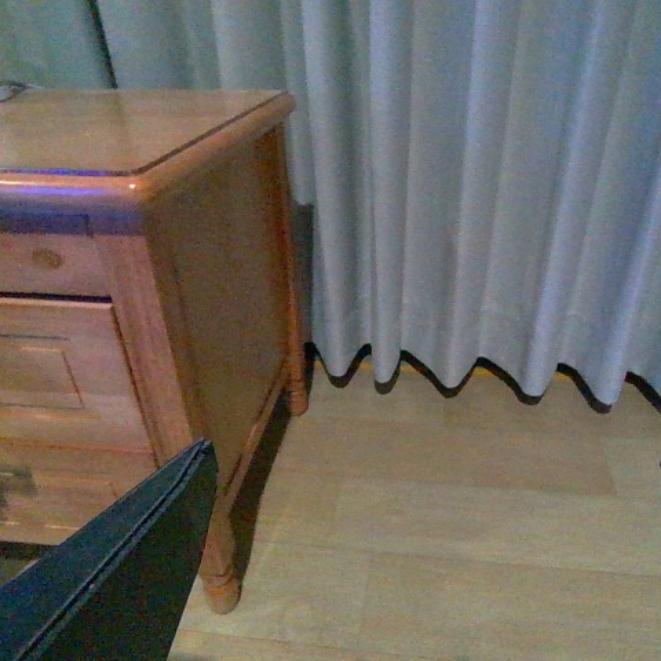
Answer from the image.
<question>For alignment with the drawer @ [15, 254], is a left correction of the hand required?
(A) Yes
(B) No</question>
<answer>A</answer>
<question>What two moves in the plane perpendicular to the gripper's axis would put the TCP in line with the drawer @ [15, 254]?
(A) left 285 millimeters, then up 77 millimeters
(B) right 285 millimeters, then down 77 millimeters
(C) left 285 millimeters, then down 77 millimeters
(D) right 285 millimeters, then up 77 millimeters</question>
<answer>C</answer>
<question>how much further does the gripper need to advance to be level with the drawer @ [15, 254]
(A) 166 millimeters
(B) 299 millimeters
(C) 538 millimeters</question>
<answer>B</answer>
